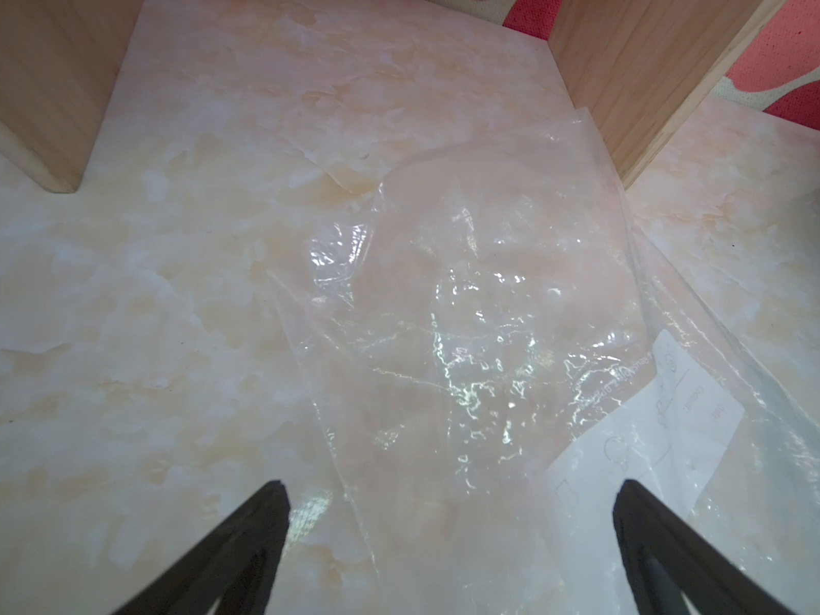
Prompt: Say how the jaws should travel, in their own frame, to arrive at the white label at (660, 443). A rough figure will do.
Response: In the end effector's own frame, reaching the white label at (660, 443) takes a move of 0.13 metres to the right, 0.08 metres down and 0.09 metres forward.

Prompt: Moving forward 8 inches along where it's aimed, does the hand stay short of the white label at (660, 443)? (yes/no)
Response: no

